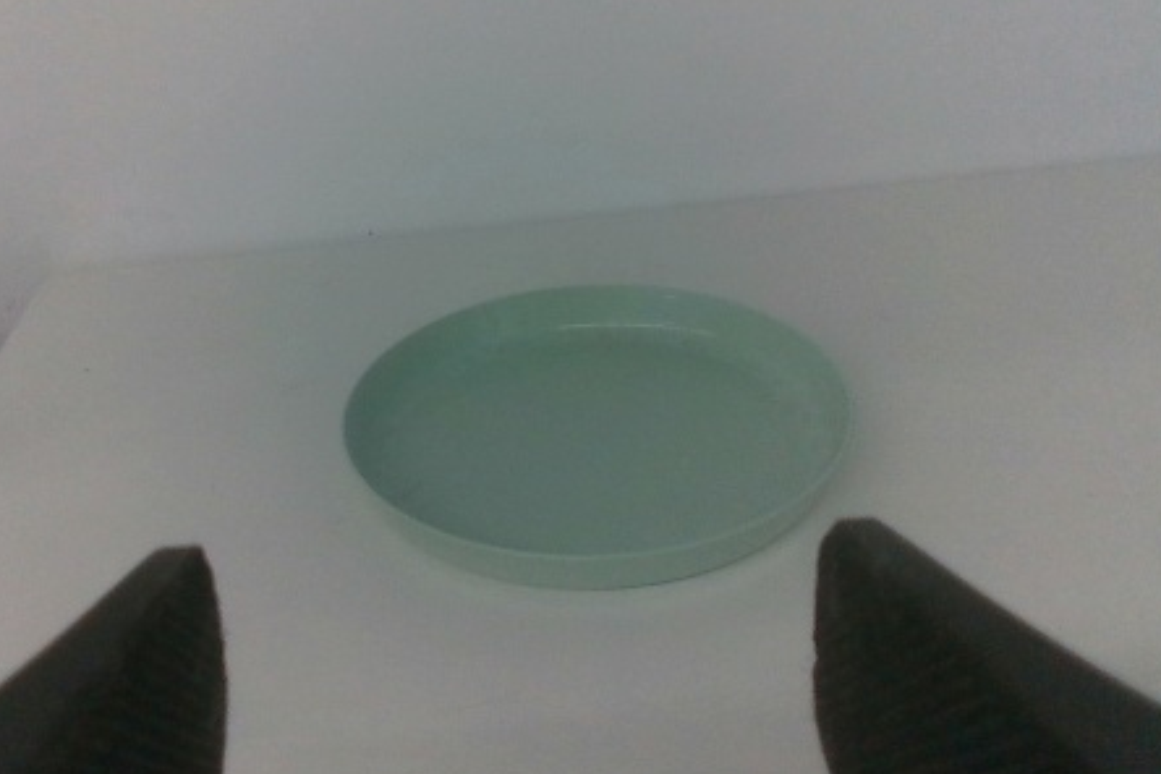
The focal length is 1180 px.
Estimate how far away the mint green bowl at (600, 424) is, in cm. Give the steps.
Physical size ≈ 18.6 cm
Edge pixels: (346, 436), (843, 436)
Size in the image = 843 − 346 = 497 px
Distance from the camera = focal length × physical size ÷ size in the image = 1180 × 18.6 ÷ 497 = 44.2 cm
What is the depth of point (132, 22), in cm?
60.4
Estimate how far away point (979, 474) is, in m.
0.42
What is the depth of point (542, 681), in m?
0.35
